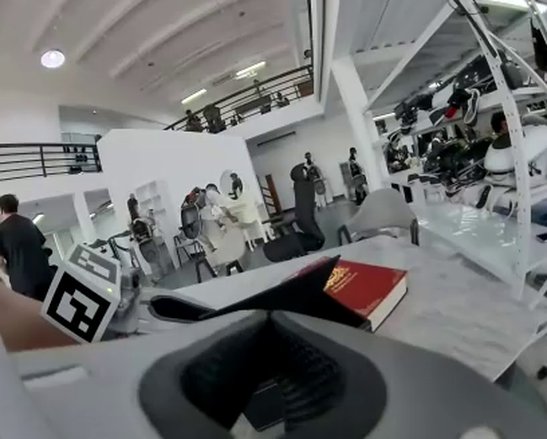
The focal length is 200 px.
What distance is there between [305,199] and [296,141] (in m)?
4.043

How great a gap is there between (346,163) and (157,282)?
5436 mm

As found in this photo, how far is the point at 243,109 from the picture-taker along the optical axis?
195.51 inches

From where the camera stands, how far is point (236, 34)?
4816 millimetres

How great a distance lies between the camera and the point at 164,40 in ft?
13.646

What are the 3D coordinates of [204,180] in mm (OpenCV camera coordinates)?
(-1358, -761, 3803)

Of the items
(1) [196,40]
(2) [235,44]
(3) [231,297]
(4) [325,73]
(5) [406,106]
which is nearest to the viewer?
(3) [231,297]

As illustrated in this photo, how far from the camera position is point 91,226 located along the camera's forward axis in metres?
3.932

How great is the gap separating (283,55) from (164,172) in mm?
6234

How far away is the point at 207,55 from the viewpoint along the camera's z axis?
5388mm

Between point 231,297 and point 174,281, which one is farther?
point 174,281

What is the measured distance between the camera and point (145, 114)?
595.2cm

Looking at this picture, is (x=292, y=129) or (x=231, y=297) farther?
(x=292, y=129)

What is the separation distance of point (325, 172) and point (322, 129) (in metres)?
1.203

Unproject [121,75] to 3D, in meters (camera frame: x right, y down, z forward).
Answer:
(-4.976, -4.662, 4.736)

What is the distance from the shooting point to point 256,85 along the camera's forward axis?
4676 mm

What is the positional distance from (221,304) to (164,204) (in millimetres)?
3976

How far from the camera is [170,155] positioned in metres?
3.768

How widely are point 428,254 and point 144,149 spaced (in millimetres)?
4957

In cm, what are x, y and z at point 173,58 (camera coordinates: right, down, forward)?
(-319.4, -514.8, 497.9)

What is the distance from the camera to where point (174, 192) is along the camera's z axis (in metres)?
3.957

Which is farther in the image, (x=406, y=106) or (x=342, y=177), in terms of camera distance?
(x=342, y=177)

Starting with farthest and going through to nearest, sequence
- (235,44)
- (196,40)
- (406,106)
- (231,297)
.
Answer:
(235,44)
(196,40)
(406,106)
(231,297)
